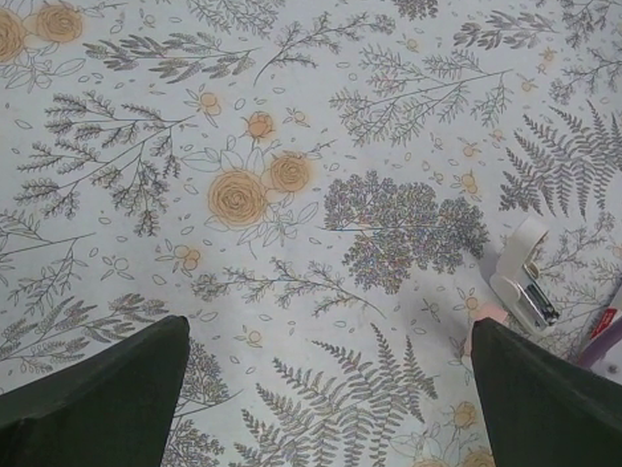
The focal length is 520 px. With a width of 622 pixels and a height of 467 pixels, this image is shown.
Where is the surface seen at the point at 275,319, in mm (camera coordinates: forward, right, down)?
(340, -23, 57)

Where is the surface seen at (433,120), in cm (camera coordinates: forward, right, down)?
(40.3, 9.5, -8.8)

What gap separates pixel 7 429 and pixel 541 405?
8.9 centimetres

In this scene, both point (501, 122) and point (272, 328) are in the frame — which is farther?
point (501, 122)

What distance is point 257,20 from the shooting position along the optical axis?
1.260 feet

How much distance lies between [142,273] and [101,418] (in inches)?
9.44

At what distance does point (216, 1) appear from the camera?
0.380 meters

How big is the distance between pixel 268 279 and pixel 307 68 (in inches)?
6.25

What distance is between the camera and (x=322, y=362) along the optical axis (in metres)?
0.341

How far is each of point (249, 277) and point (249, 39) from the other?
0.173 meters

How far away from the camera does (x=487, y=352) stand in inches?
5.15

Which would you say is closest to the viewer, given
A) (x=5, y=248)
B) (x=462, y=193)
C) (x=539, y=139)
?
(x=5, y=248)

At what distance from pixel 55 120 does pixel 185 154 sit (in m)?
0.081

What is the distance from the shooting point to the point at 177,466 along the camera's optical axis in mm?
307

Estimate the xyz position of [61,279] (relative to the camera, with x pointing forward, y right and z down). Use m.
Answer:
(0.315, -0.149, 0.028)

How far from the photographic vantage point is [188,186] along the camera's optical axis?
346 millimetres

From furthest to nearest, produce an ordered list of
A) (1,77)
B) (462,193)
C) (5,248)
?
(462,193) → (1,77) → (5,248)

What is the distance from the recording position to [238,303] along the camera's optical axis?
337 millimetres

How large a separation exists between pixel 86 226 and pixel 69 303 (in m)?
0.048

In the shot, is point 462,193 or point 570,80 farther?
point 570,80

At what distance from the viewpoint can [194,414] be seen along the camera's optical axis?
0.315 metres

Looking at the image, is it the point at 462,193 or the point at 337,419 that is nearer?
the point at 337,419

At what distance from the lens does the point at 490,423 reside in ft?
0.420
